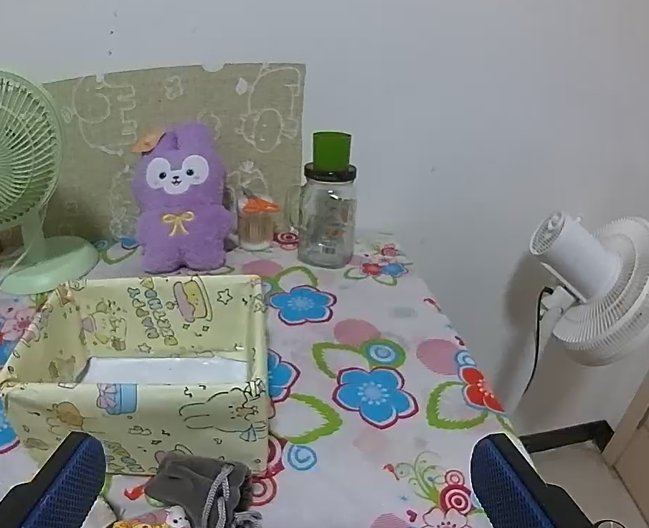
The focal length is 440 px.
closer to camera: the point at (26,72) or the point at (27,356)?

The point at (27,356)

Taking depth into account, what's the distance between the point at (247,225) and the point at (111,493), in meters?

0.448 m

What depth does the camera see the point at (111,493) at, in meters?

0.275 m

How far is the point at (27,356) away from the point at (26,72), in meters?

0.537 m

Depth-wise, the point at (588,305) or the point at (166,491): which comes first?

The point at (166,491)

